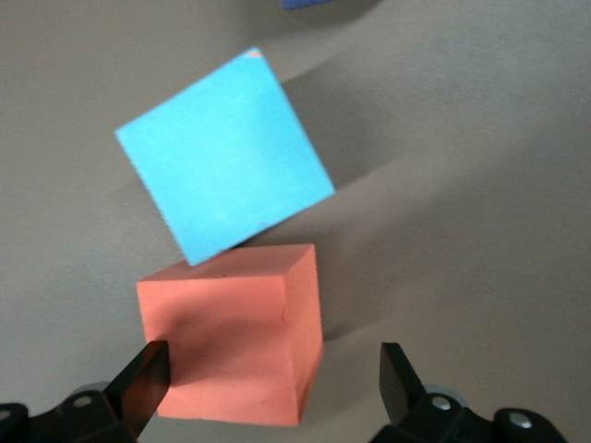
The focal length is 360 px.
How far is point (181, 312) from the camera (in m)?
0.142
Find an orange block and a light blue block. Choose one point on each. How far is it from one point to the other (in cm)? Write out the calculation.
Orange block: at (236, 316), depth ≈ 13.7 cm
Light blue block: at (224, 159), depth ≈ 12.9 cm
Gap in the image plane ≈ 5.9 cm
Depth gap = 13.7 - 12.9 = 0.8 cm
Total distance = √(gap in the image plane² + depth gap²) = √(5.9² + 0.8²) = 6.0 cm
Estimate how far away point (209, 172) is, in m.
0.130
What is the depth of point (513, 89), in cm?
17.3
